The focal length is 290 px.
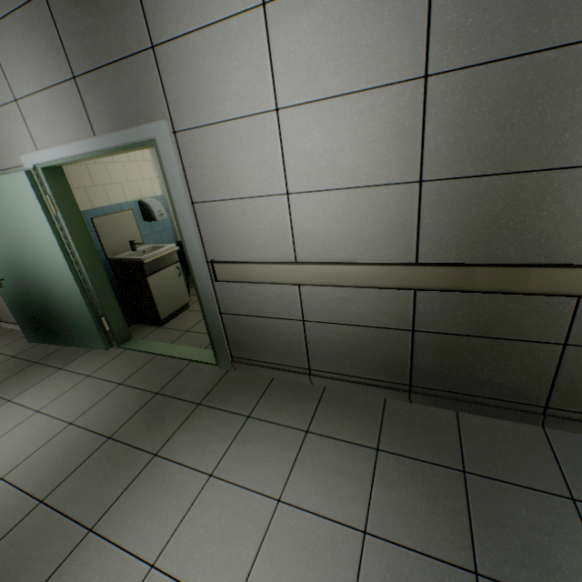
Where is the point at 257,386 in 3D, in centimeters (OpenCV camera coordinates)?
(-30, 87, 265)

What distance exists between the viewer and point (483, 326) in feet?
5.99

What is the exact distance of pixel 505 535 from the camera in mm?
1443

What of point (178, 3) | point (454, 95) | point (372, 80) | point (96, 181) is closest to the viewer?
point (454, 95)

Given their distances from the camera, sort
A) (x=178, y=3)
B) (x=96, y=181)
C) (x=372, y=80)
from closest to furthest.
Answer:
(x=372, y=80), (x=178, y=3), (x=96, y=181)

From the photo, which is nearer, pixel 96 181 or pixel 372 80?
pixel 372 80

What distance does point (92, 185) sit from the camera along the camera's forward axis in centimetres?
355

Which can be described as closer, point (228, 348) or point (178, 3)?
point (178, 3)

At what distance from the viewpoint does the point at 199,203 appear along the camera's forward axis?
88.5 inches

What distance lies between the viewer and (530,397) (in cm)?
190

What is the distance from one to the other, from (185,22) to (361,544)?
307 cm

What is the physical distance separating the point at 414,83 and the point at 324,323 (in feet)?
5.16

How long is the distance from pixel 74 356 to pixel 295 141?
363 cm

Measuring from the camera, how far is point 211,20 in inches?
66.3

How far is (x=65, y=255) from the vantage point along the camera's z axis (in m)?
3.05

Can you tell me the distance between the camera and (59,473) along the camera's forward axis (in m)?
2.09

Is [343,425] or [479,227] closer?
[479,227]

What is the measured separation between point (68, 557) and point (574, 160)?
329 centimetres

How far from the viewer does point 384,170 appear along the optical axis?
1671 mm

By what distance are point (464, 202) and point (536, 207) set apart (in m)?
0.33

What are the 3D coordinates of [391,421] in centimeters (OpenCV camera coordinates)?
(73, 95, 212)

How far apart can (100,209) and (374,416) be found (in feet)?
12.8

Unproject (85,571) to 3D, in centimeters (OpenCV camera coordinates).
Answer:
(-108, 147, 153)
